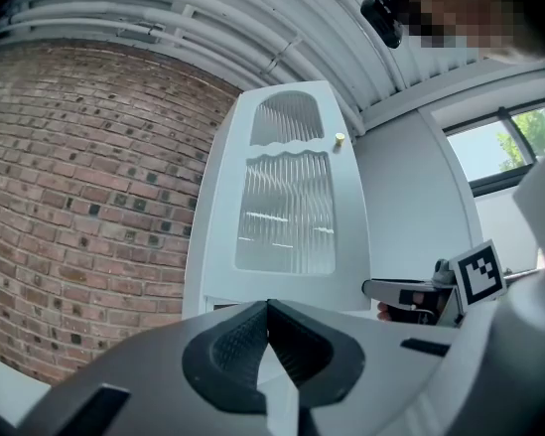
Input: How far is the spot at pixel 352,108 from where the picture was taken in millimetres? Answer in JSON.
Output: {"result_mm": 1242}
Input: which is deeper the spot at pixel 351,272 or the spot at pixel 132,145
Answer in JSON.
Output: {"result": "spot at pixel 132,145"}
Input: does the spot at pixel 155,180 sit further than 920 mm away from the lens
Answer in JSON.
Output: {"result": false}
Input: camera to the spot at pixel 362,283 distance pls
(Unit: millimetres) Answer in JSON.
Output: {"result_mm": 203}
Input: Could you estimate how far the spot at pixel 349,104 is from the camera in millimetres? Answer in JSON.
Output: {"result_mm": 1255}
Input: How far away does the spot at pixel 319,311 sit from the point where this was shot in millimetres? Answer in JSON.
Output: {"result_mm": 83}
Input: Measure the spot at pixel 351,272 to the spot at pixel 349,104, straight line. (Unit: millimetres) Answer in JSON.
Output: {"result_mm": 1766}
